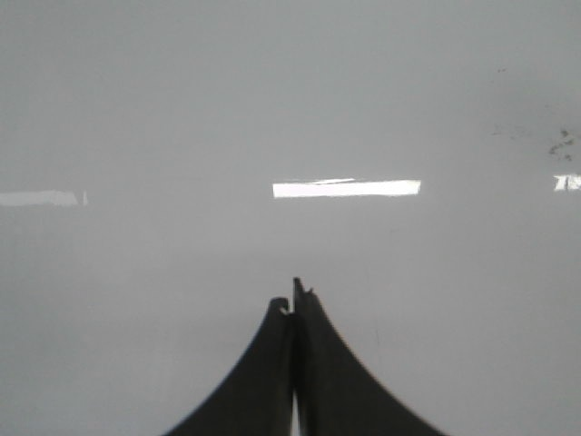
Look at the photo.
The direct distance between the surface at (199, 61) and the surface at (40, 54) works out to 0.154 m.
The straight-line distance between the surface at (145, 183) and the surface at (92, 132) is 0.071 m.
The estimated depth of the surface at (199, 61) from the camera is 0.429 m.
